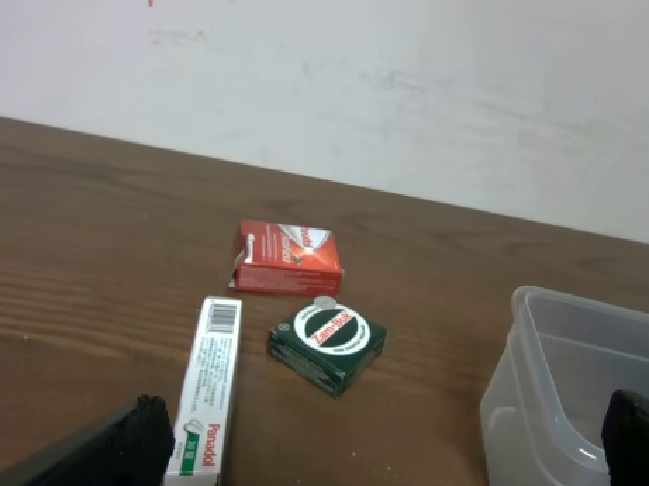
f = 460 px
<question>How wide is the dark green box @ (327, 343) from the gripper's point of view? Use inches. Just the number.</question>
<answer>2.5</answer>
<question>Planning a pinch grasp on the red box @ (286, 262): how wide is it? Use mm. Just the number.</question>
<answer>88</answer>
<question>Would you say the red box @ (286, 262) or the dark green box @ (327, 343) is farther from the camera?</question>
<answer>red box</answer>
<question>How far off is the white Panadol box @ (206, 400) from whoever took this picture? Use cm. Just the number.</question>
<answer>22.6</answer>
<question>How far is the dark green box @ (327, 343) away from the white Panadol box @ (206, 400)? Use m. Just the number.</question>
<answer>0.106</answer>
